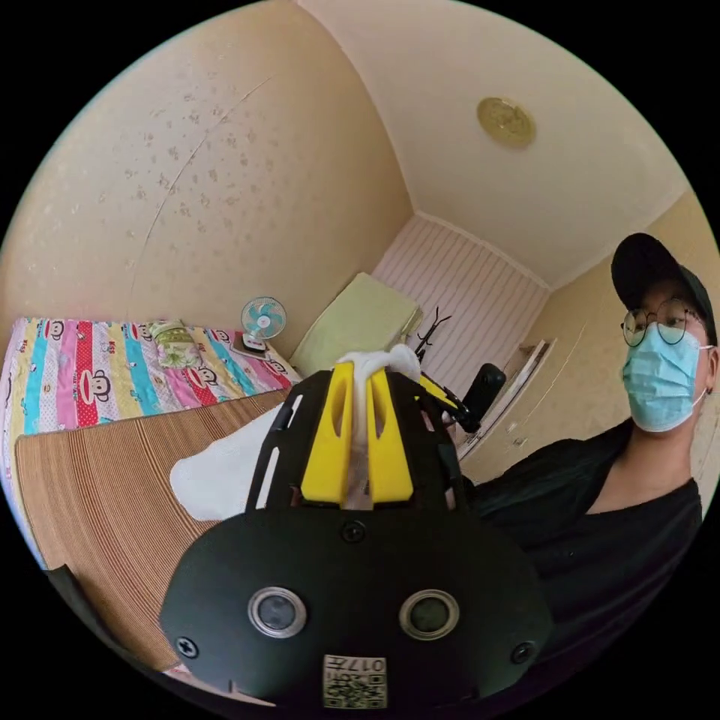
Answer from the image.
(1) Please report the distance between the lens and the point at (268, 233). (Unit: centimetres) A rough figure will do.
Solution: I'd say 136 cm.
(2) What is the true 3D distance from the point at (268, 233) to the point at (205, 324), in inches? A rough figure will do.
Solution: Just about 34 in.
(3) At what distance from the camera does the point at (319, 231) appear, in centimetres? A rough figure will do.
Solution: Looks like 172 cm.
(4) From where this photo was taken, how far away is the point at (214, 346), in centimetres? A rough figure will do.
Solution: Somewhere near 132 cm.
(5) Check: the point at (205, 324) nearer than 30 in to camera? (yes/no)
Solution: no
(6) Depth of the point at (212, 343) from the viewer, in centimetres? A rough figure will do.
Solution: The point at (212, 343) sits about 133 cm away.
